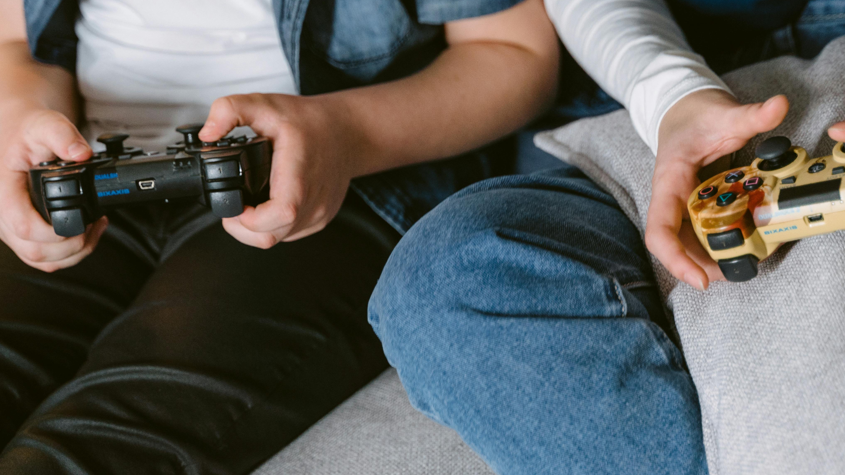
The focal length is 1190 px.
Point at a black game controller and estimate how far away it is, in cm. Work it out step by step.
Position in the image: (152, 180)
Endpoints: (30, 194), (269, 165)
Size in pixels = √((269 - 30)² + (194 - 165)²) = 241 px
Actual size ≈ 15.3 cm
Depth = focal length × actual size / size in pixels = 1190 × 15.3 / 241 = 75.5 cm
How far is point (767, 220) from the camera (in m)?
0.653
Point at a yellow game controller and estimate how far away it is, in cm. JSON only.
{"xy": [821, 196], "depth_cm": 63.6}
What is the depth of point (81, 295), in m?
0.913
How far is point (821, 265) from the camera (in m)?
0.668
